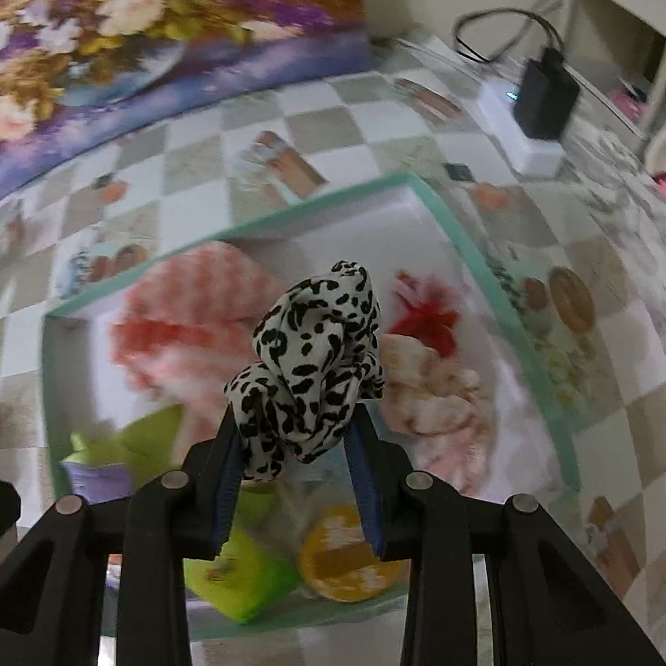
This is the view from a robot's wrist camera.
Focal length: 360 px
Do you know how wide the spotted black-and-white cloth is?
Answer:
Roughly 4 cm.
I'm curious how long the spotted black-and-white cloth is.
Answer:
close to 6 cm
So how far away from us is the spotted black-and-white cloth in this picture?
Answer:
It's about 10 cm away.
